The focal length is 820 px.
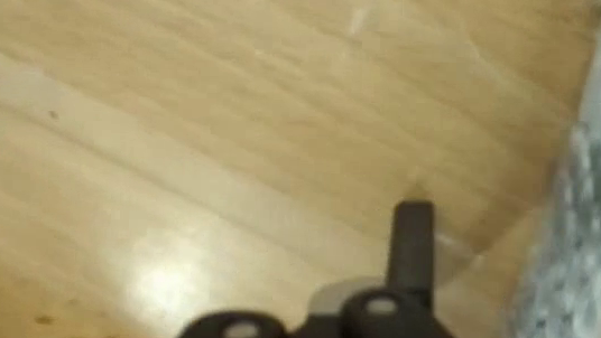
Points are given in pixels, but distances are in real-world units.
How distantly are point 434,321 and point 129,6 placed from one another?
0.089 m

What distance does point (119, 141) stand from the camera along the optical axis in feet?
0.573

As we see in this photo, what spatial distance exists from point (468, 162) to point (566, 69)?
2.6 centimetres

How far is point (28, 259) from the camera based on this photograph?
187mm

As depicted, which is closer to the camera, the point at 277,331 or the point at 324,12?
the point at 277,331

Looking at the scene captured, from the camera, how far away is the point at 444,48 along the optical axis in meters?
0.153

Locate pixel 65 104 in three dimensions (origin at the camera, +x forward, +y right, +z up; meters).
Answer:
(0.175, -0.045, 0.012)

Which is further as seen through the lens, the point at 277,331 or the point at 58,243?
the point at 58,243

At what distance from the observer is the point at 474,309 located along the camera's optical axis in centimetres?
16.6

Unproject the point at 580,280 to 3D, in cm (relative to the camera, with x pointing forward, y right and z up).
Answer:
(15.0, 5.3, -2.1)

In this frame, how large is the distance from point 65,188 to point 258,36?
53 mm

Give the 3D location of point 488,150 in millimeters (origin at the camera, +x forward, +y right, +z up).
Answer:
(156, 36, 4)

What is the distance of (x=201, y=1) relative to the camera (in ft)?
0.533

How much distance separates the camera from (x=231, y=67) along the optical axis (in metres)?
0.165

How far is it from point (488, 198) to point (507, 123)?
16 mm

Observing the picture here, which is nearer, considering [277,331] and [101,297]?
[277,331]

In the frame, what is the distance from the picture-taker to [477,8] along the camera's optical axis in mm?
150

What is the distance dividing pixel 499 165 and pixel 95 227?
0.085 metres

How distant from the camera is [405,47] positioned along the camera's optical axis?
15.5cm

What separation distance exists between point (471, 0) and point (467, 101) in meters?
0.019

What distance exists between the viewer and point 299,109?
0.536 ft
